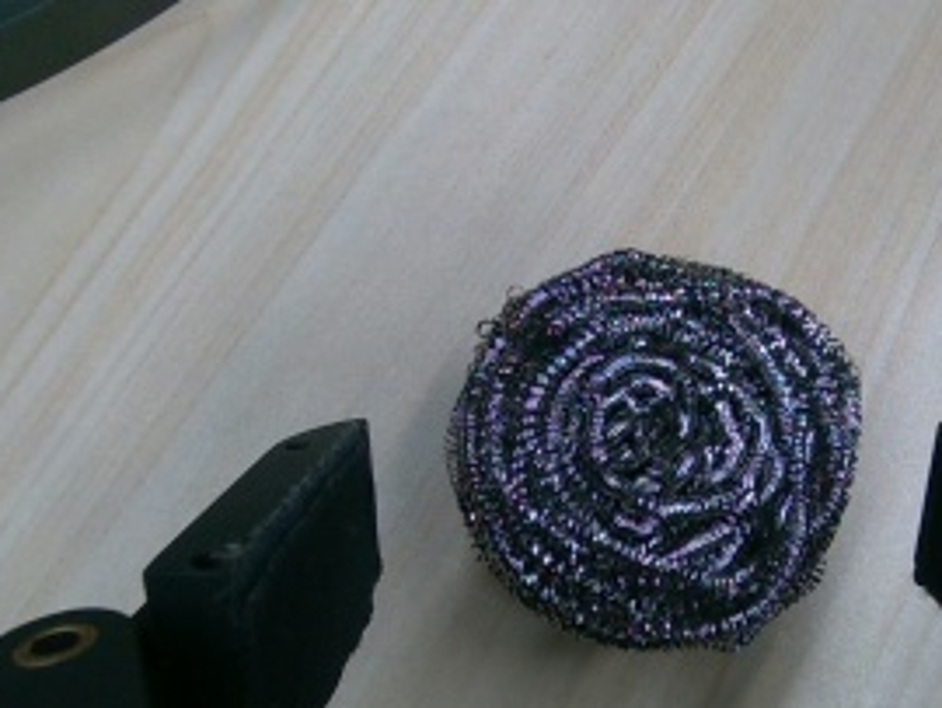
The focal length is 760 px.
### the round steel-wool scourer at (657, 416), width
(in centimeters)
5.3 cm.

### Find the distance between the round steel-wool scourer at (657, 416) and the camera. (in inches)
3.9 in.

